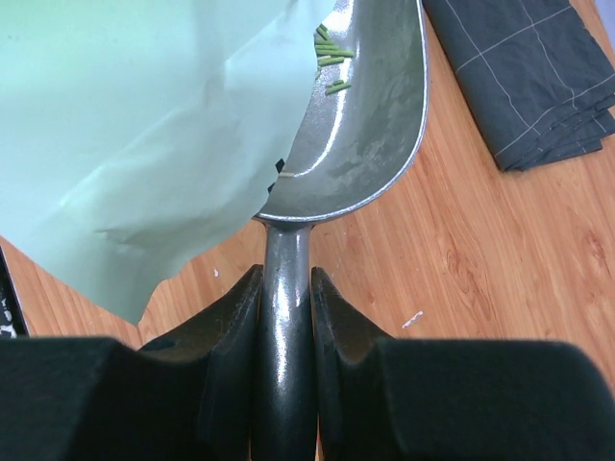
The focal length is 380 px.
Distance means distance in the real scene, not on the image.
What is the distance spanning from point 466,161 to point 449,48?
0.122 m

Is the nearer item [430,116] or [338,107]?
[338,107]

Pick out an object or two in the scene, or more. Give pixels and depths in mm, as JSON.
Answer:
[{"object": "grey metal scoop", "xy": [370, 125], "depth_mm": 130}]

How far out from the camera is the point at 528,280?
1.300 feet

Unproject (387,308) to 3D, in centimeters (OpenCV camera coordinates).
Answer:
(7.7, 7.5, 34.5)

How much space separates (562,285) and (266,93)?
1.480 feet

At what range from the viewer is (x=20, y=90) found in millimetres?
65

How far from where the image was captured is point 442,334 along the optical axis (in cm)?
35.8

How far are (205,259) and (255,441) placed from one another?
0.717ft

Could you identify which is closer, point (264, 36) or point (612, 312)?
point (264, 36)

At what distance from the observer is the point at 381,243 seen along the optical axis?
1.155 ft

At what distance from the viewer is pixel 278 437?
96 mm

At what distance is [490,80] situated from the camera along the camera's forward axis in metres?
0.388

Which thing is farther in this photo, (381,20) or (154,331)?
(154,331)

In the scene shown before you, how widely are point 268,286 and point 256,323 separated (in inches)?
0.45

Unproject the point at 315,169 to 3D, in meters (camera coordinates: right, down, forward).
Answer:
(0.004, -0.021, 0.135)

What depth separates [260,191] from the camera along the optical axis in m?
0.086

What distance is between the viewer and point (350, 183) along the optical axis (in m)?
0.122
